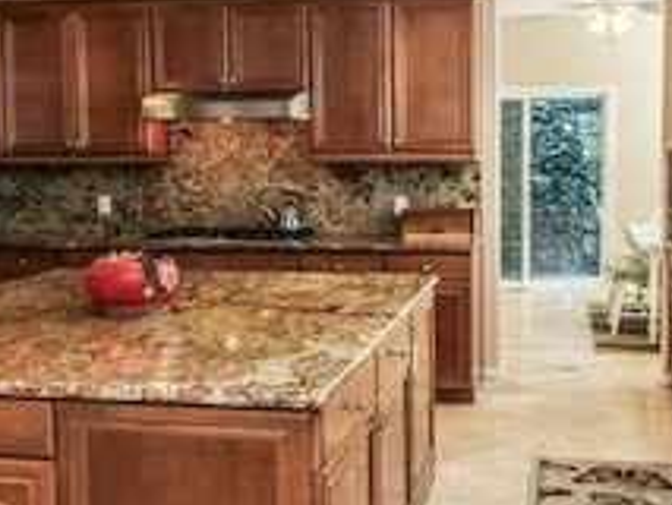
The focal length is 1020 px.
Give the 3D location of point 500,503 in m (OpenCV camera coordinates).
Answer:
(0.65, 0.99, 4.02)

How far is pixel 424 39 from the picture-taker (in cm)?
556

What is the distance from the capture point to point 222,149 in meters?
6.22

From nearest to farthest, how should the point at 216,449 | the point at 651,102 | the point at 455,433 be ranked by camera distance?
the point at 216,449 → the point at 455,433 → the point at 651,102

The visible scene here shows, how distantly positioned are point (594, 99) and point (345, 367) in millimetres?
8138

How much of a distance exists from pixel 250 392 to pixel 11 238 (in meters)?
4.42

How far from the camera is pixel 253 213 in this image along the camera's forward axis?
20.4 feet

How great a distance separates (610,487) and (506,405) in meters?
1.35

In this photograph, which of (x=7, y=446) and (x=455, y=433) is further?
(x=455, y=433)

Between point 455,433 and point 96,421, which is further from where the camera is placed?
point 455,433

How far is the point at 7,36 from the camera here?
604cm

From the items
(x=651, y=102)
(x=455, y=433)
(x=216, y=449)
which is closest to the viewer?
(x=216, y=449)

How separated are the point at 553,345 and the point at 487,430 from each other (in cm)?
227

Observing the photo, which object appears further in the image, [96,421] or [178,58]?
[178,58]

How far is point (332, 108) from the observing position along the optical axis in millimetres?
5693

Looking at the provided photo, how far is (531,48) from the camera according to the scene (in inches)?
394

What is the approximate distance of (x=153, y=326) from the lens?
2.91 meters

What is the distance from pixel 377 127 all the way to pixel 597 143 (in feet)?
16.1

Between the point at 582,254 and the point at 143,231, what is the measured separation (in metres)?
5.29

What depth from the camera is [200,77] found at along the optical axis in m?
5.79

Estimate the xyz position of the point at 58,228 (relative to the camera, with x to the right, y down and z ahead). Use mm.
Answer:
(-1731, -154, 6420)

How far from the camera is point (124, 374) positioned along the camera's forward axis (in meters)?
2.39

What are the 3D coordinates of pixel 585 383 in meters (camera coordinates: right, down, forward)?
(1.49, 0.77, 6.01)
